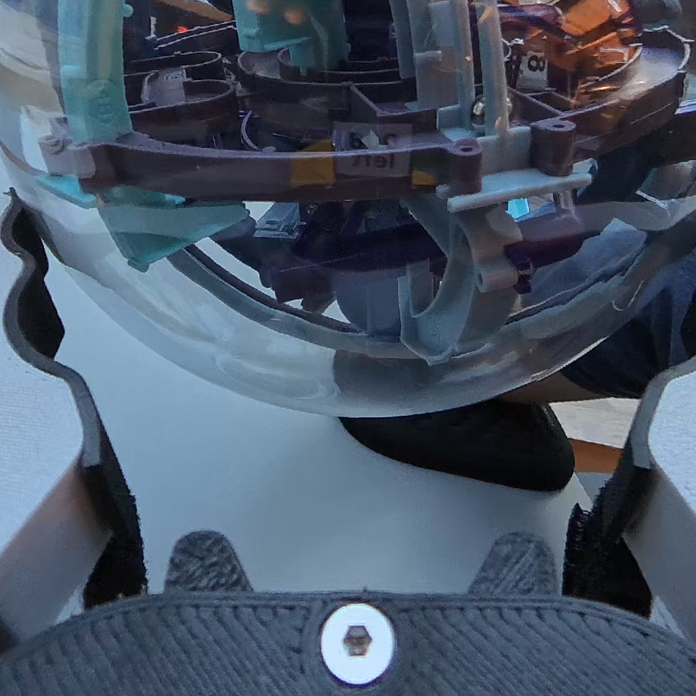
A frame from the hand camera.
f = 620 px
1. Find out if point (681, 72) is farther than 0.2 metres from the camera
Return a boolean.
false
